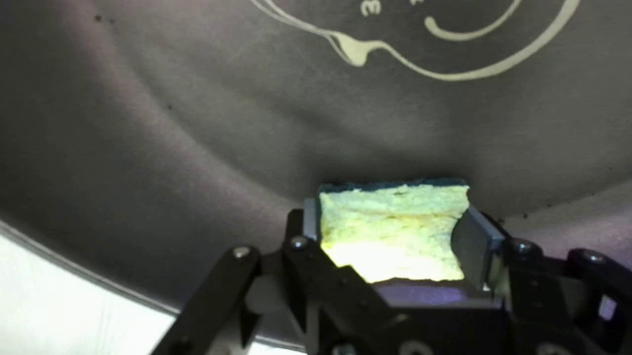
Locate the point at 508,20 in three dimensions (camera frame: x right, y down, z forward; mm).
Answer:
(59, -49, 111)

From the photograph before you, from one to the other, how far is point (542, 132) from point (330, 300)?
10.6cm

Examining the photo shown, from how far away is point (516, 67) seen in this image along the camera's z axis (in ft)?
0.40

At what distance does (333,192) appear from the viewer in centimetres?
15.3

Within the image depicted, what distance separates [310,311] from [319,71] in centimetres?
8.0

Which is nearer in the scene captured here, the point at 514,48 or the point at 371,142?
the point at 514,48

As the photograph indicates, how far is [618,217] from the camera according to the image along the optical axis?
0.471 feet

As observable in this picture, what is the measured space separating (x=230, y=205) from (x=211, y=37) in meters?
0.08

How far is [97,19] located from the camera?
0.12 metres

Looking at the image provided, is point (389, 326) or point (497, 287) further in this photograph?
point (497, 287)

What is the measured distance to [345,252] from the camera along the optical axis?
15.7cm

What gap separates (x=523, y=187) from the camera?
0.15m

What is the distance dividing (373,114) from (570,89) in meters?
0.07

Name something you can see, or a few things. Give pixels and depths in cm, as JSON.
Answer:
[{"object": "yellow sponge", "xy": [394, 211], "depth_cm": 15.1}]

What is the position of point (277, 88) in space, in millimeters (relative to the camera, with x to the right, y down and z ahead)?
(-14, -34, 135)

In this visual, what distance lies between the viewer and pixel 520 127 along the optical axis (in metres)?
0.14

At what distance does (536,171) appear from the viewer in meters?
0.15

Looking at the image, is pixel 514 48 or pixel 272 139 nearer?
pixel 514 48
